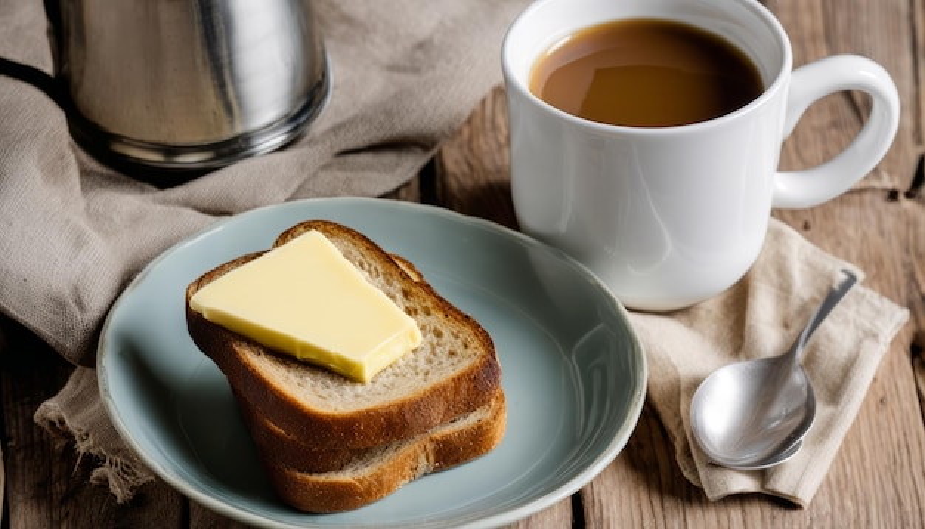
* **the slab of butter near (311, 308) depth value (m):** 0.648
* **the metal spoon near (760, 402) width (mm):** 39
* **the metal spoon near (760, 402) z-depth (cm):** 68.4
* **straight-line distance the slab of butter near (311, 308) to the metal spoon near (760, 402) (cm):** 16.9
